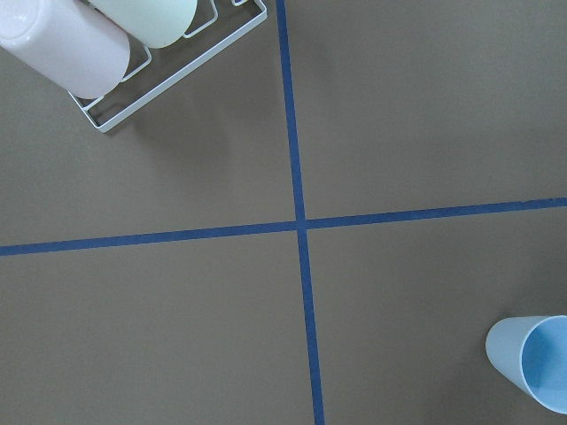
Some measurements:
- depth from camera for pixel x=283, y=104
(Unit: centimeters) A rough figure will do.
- 45 centimeters
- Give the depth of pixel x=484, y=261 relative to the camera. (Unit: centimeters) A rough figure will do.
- 43 centimeters
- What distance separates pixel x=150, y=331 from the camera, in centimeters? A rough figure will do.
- 42 centimeters
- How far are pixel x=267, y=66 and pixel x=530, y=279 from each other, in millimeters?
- 357 millimeters
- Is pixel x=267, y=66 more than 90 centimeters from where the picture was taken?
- No
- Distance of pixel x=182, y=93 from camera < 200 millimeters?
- No
